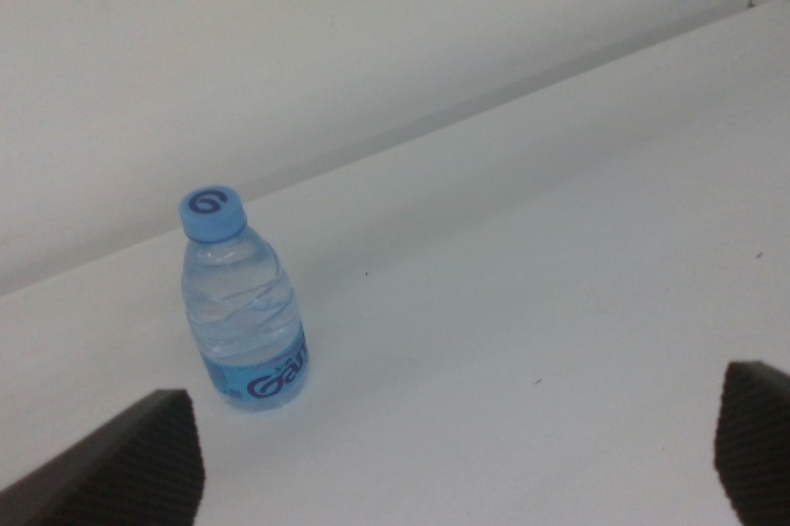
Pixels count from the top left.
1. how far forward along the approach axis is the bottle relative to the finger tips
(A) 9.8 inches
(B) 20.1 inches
(A) 9.8 inches
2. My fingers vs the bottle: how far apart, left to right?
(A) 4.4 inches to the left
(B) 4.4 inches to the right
(A) 4.4 inches to the left
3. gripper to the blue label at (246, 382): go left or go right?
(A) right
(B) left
(B) left
